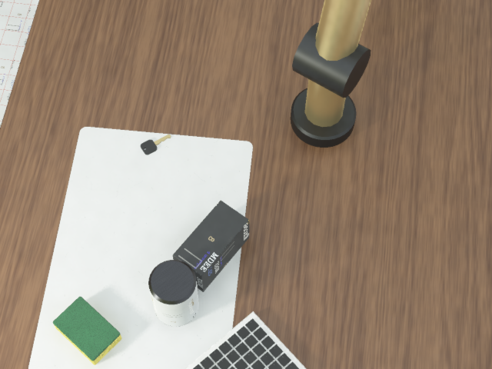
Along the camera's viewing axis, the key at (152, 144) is 1.64m out.
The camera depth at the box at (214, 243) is 1.47m.
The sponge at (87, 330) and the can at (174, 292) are 0.17m apart.
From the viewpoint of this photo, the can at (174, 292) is 1.39m away.
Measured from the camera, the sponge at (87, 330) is 1.45m away.
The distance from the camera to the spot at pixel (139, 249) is 1.55m.
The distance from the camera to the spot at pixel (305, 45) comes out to 1.47m.
